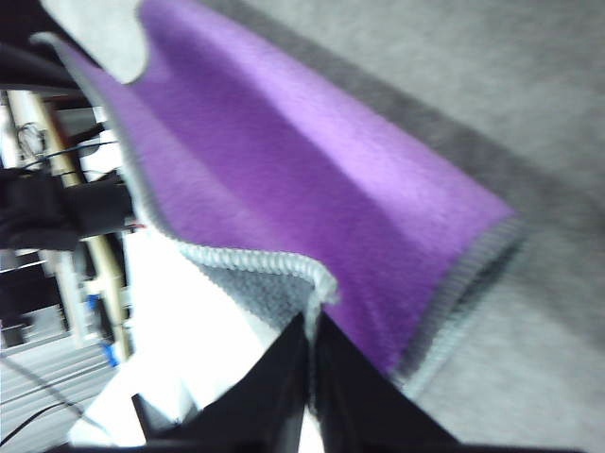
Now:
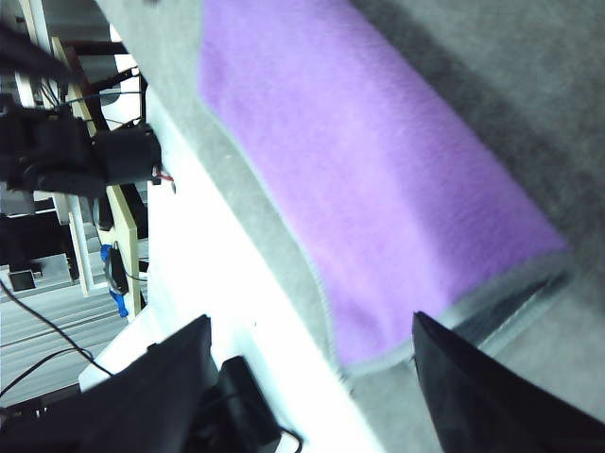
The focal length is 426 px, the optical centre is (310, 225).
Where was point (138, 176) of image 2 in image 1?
[110, 227]
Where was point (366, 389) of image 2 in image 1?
hidden
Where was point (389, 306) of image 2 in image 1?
hidden
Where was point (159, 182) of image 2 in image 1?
[133, 231]
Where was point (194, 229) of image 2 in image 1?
[167, 276]
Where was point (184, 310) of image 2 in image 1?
[166, 356]
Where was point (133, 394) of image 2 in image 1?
on the gripper
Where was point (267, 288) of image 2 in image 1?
[234, 330]
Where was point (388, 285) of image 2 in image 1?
hidden
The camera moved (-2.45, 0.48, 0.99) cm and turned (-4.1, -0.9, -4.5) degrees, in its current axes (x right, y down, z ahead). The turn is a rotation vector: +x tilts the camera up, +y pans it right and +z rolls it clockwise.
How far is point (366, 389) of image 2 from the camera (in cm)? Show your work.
Match in image 1: hidden, so can't triangulate
Depth by eye: about 22.8 cm
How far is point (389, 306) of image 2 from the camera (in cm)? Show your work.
Match in image 1: hidden, so can't triangulate
Depth by eye: about 17.6 cm
